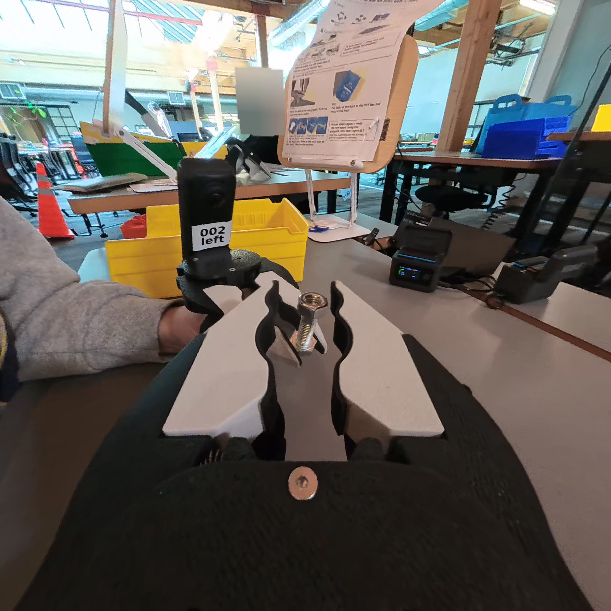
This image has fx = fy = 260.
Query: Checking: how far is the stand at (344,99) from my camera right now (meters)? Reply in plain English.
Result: Measured from the camera, the stand at (344,99) is 0.567 m away.
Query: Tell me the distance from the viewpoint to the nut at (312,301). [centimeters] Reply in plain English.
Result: The nut at (312,301) is at a depth of 14.9 cm.
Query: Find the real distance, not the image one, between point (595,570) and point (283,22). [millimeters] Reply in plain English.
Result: The actual distance between point (595,570) and point (283,22) is close to 7217 mm.
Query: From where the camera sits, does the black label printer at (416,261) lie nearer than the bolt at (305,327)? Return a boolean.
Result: false
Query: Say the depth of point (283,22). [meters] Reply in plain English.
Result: Looking through the camera, point (283,22) is about 4.817 m away.
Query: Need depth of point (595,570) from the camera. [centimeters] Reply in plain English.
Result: Looking through the camera, point (595,570) is about 14.9 cm away.
